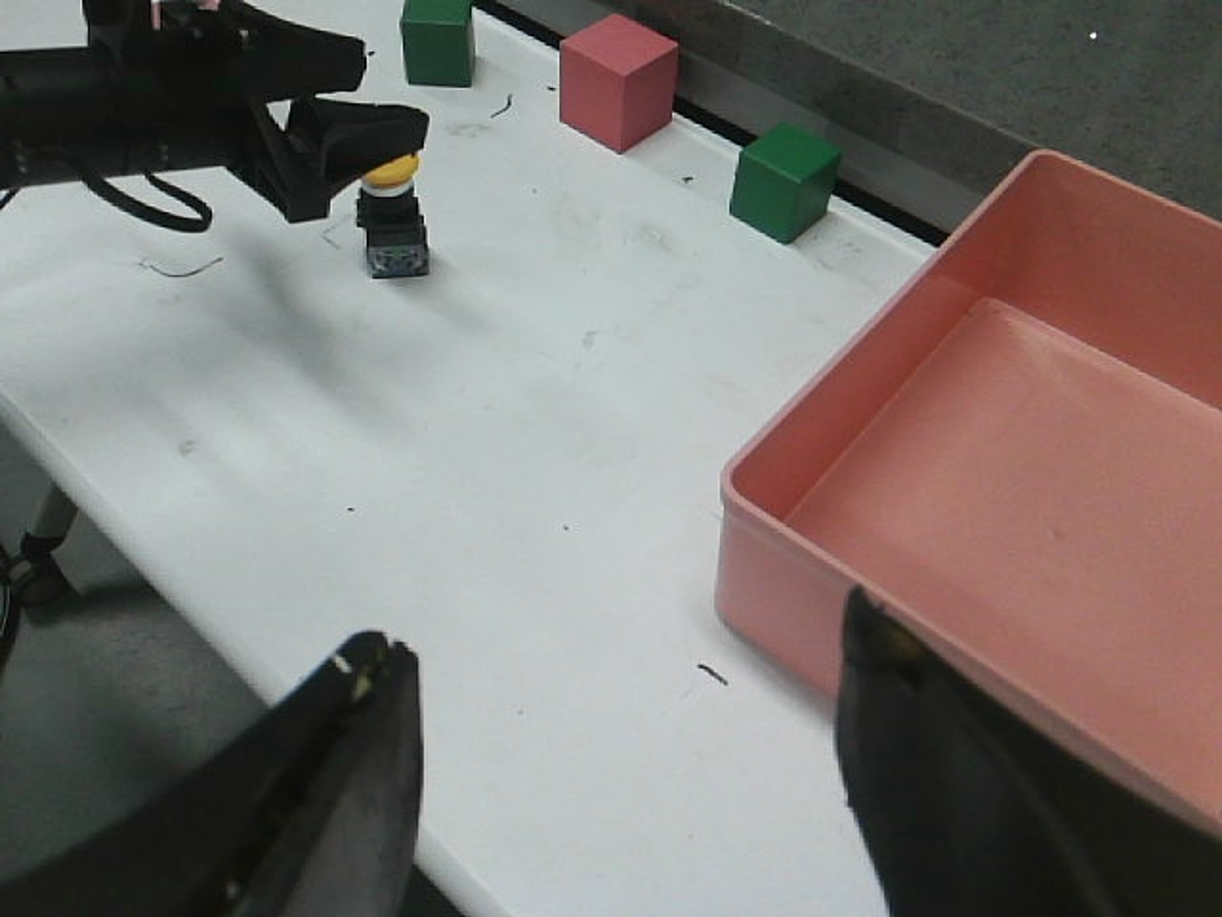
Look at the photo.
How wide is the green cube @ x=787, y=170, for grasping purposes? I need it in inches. Approximately 2.6 inches.
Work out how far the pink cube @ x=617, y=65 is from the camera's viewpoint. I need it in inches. Its depth is about 24.9 inches.
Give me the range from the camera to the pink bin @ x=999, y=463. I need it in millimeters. Looks like 504 millimeters.
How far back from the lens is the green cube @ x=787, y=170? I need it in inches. The depth is 23.1 inches.
